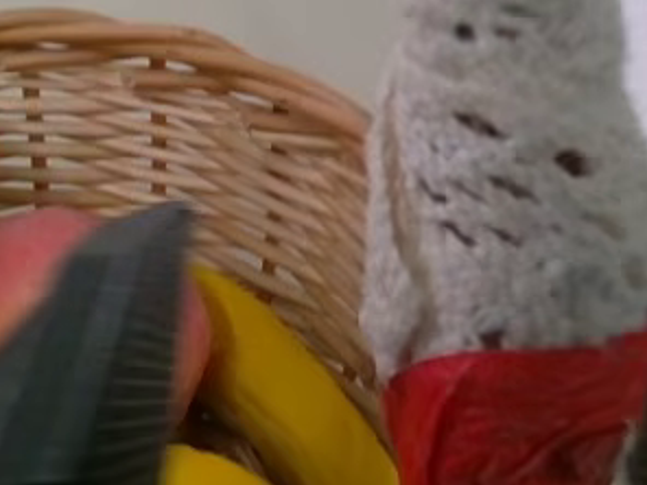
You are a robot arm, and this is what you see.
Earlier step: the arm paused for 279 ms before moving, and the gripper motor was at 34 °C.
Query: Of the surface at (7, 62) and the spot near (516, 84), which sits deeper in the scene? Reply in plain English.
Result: I think the surface at (7, 62).
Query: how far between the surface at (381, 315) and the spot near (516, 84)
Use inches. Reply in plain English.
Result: It comes to 0.8 inches.
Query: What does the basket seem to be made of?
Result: It seems to be made of woven wicker.
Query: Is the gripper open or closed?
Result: It looks open, with a dark finger at the left and only a bit of something dark at the right edge.
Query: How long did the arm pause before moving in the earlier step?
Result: 279 ms
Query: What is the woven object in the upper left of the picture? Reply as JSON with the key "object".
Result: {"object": "basket"}
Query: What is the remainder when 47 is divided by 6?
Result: 5
